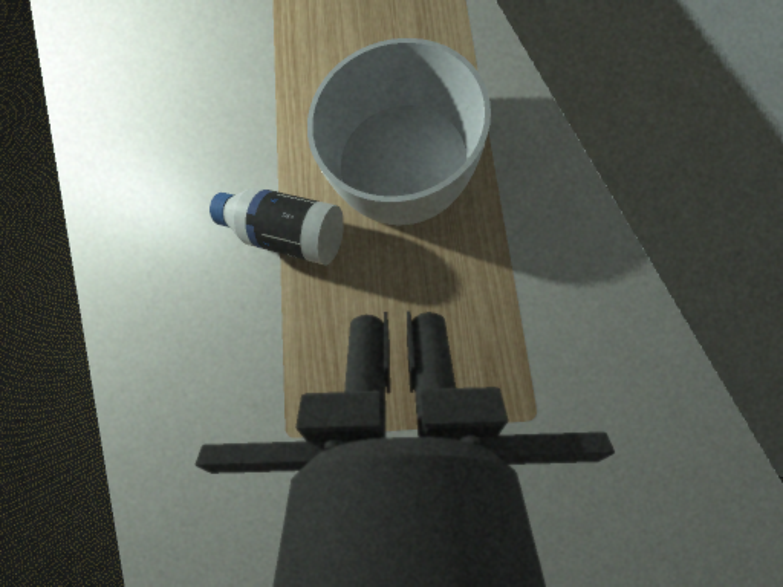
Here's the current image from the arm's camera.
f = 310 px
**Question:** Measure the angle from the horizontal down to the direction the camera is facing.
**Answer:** 78 deg.

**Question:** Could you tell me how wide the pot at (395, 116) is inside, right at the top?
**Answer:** 13 cm.

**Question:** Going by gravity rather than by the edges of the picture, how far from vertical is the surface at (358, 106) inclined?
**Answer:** 10 deg.

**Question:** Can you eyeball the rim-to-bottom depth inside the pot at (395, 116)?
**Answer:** 6 cm.

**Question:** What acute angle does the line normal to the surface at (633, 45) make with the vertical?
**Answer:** 90 deg.

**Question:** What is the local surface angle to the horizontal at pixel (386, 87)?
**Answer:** 82 deg.

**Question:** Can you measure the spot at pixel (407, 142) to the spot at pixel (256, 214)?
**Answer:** 16 cm.

